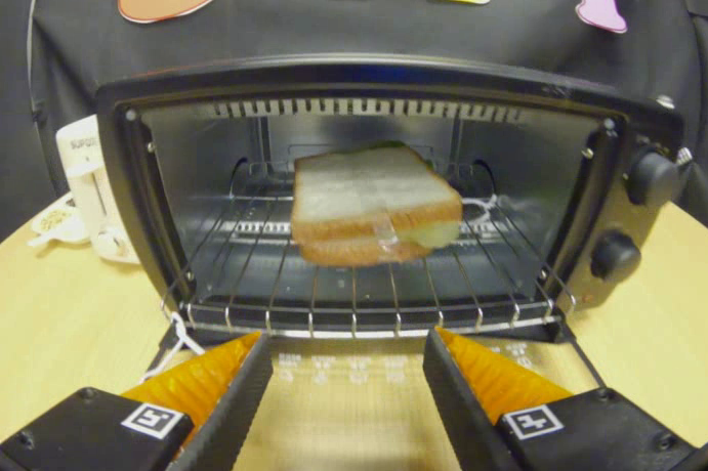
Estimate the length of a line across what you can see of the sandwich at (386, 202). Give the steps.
Actual size ≈ 9.9 cm
Edges: (291, 215), (458, 194)
Apparent size = √((458 − 291)² + (215 − 194)²) = 168 px
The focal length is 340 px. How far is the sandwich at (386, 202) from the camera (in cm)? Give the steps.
Depth = focal length × actual size ÷ apparent size = 340 × 9.9 ÷ 168 = 20.0 cm
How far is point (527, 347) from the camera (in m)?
0.206
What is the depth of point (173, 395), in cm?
8.5
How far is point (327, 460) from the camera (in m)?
0.137
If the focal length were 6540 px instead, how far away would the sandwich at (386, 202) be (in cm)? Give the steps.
Depth = focal length × actual size ÷ apparent size = 6540 × 9.9 ÷ 168 = 385.4 cm
